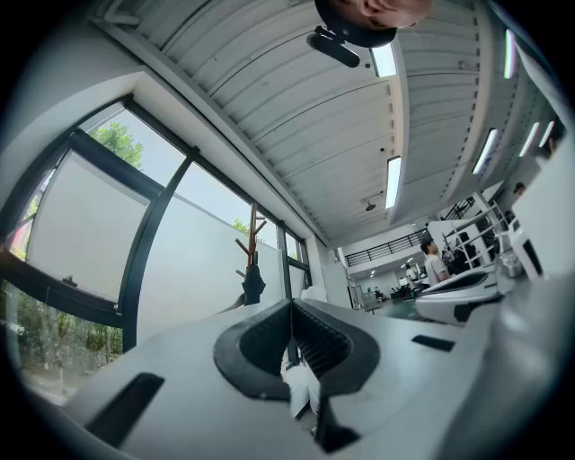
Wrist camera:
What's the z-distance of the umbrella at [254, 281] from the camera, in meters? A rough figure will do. 0.49 meters.
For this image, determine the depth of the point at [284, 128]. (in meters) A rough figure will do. 1.35 meters.
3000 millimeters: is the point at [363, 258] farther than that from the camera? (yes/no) Yes.
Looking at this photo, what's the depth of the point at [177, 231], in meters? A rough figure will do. 0.86 meters.
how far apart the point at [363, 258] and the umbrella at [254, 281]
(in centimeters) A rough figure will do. 510 centimeters.
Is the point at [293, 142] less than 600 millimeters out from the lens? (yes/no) No.
